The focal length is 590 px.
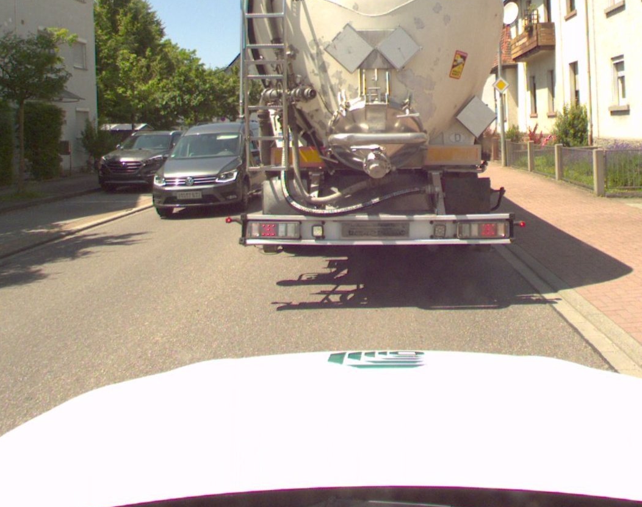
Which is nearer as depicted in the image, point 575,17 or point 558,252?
point 558,252

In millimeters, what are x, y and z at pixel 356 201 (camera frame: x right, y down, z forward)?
(365, -501, 5706)

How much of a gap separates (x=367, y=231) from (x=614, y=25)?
1496 cm

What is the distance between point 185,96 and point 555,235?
72.1 feet

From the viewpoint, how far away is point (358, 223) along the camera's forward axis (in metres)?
5.25

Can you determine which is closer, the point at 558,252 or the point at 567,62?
the point at 558,252

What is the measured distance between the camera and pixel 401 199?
18.6 ft

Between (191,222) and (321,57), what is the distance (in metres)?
6.25

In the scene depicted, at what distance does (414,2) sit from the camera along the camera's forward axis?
4.83 metres

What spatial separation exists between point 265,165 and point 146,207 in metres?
8.64

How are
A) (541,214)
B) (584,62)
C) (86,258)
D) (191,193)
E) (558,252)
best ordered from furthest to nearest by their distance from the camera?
(584,62), (191,193), (541,214), (86,258), (558,252)

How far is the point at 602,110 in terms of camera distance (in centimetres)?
1770

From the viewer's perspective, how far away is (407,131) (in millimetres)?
5103

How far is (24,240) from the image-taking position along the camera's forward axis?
31.7 ft

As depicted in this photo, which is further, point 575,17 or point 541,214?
point 575,17

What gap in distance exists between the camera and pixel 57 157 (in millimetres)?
19828

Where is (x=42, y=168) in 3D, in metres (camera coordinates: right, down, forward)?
(-8.60, -2.70, 19.09)

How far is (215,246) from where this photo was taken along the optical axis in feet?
27.2

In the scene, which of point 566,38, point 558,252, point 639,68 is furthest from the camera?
point 566,38

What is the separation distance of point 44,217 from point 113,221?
4.80 feet

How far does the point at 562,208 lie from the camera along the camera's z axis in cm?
995

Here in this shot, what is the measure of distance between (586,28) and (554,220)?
40.5 ft

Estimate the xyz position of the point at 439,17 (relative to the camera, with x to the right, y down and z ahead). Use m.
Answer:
(1.06, -2.05, 4.91)
